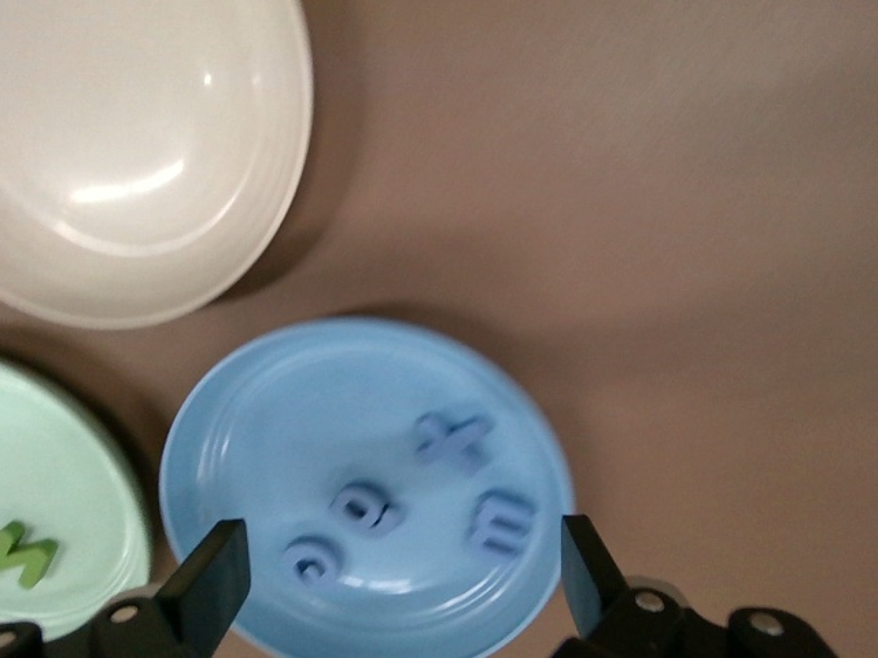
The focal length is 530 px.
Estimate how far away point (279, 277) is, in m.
0.252
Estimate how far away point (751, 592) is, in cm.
27.9
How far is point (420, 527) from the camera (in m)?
0.274
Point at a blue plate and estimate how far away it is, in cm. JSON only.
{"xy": [391, 472], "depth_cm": 26.7}
